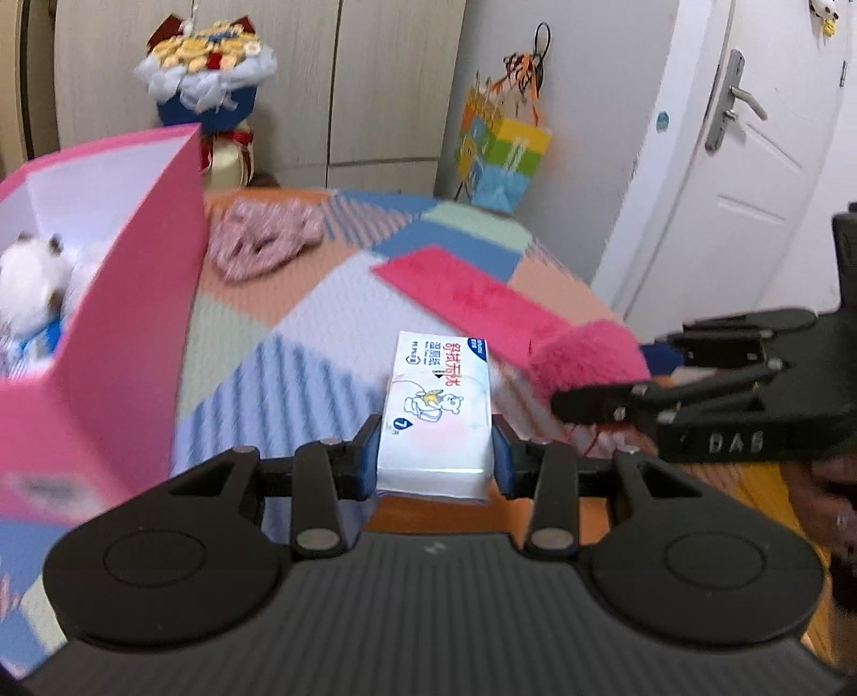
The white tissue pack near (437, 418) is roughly 4.1 cm across.
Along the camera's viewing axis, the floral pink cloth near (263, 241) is 29.8 cm out.
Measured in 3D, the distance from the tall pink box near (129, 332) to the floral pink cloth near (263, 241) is 17.7 cm.
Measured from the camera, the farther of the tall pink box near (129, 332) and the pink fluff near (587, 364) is the pink fluff.
